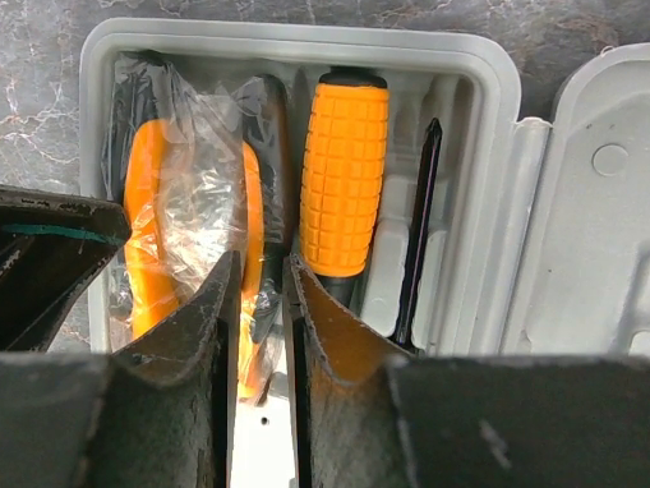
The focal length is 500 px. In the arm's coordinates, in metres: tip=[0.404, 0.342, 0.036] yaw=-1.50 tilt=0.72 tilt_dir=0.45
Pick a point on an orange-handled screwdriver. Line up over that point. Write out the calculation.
Orange-handled screwdriver: pixel (344, 156)
Going straight down, the gripper lands at: (260, 265)
Offset right in the picture ≈ 0.025 m
Offset up in the picture ≈ 0.034 m
Picture right, in the arm's axes = (cos(yaw), sin(yaw)) = (cos(-1.50), sin(-1.50)) = (0.071, -0.997)
Picture up, in the arm's axes = (-sin(yaw), cos(yaw)) = (0.997, 0.071)
Move = offset right × picture right + offset up × picture up = 0.025 × (0.071, -0.997) + 0.034 × (0.997, 0.071) = (0.036, -0.023) m
New position = tip + move = (0.404, 0.342) + (0.036, -0.023) = (0.440, 0.319) m
Length of the move = √(0.036² + (-0.023)²) = 0.043 m
Lined up already (within 0.02 m)? 0.043 ≥ 0.02, so no
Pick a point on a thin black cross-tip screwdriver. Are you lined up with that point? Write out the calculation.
Thin black cross-tip screwdriver: pixel (429, 159)
Going straight down, the gripper lands at: (260, 265)
Offset right in the picture ≈ 0.046 m
Offset up in the picture ≈ 0.033 m
Picture right, in the arm's axes = (cos(yaw), sin(yaw)) = (cos(-1.50), sin(-1.50)) = (0.071, -0.997)
Picture up, in the arm's axes = (-sin(yaw), cos(yaw)) = (0.997, 0.071)
Move = offset right × picture right + offset up × picture up = 0.046 × (0.071, -0.997) + 0.033 × (0.997, 0.071) = (0.036, -0.044) m
New position = tip + move = (0.404, 0.342) + (0.036, -0.044) = (0.440, 0.298) m
Length of the move = √(0.036² + (-0.044)²) = 0.057 m
Lined up (within 0.02 m)? 0.057 ≥ 0.02, so no
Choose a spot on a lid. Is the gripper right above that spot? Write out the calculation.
Lid: pixel (597, 280)
Going straight down, the gripper lands at: (260, 265)
Offset right in the picture ≈ 0.094 m
Offset up in the picture ≈ -0.002 m
Picture right, in the arm's axes = (cos(yaw), sin(yaw)) = (cos(-1.50), sin(-1.50)) = (0.071, -0.997)
Picture up, in the arm's axes = (-sin(yaw), cos(yaw)) = (0.997, 0.071)
Move = offset right × picture right + offset up × picture up = 0.094 × (0.071, -0.997) + (-0.002) × (0.997, 0.071) = (0.005, -0.094) m
New position = tip + move = (0.404, 0.342) + (0.005, -0.094) = (0.409, 0.248) m
Length of the move = √(0.005² + (-0.094)²) = 0.094 m
Lined up (within 0.02 m)? 0.094 ≥ 0.02, so no
